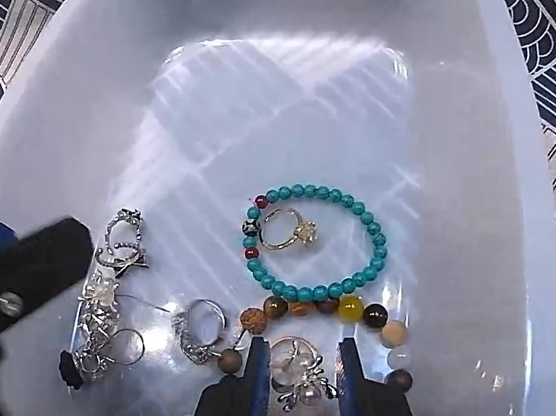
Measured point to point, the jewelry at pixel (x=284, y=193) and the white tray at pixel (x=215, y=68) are 9.9 cm apart.
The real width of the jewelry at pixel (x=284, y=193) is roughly 6.1 cm.
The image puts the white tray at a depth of 23.2 cm.
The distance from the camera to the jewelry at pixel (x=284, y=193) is 19.1 cm.
